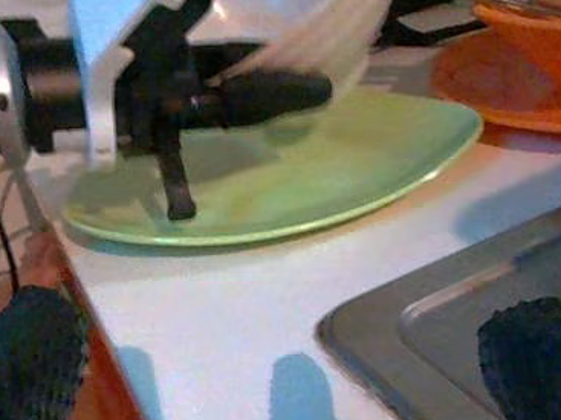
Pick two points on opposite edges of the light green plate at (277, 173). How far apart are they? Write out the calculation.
Physical size ≈ 21.3 cm
Edge pixels: (74, 226), (480, 122)
Size in pixels = √((480 - 74)² + (226 - 122)²) = 419 px
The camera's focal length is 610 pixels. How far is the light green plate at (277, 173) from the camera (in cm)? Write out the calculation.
Distance = focal length · physical size / size in pixels = 610 · 21.3 / 419 = 31.0 cm
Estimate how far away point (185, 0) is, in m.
0.198
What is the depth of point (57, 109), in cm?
24.5
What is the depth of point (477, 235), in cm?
25.4
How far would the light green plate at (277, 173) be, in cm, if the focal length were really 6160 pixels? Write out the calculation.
Distance = focal length · physical size / size in pixels = 6160 · 21.3 / 419 = 313.1 cm
